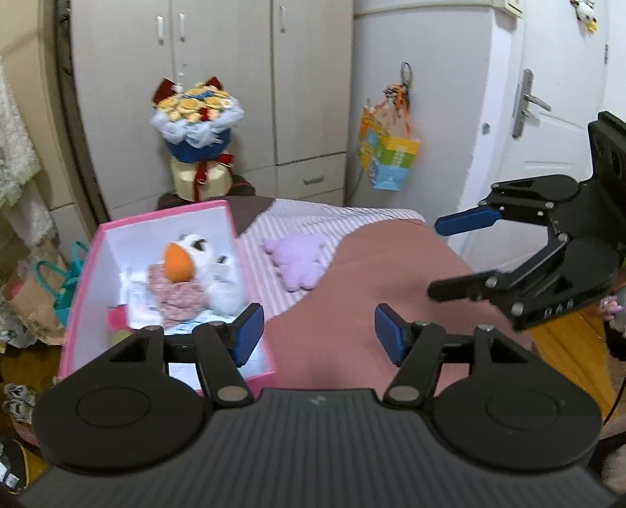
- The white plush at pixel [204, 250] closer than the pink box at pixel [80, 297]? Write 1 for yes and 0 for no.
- 0
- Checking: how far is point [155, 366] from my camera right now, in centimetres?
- 6.3 cm
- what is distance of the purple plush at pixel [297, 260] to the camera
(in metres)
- 0.413 m
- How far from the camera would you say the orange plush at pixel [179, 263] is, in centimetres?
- 32.2 cm
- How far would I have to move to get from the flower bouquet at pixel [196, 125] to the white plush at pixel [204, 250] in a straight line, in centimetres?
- 44.0 cm
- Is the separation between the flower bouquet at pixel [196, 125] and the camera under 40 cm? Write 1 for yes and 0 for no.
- 0
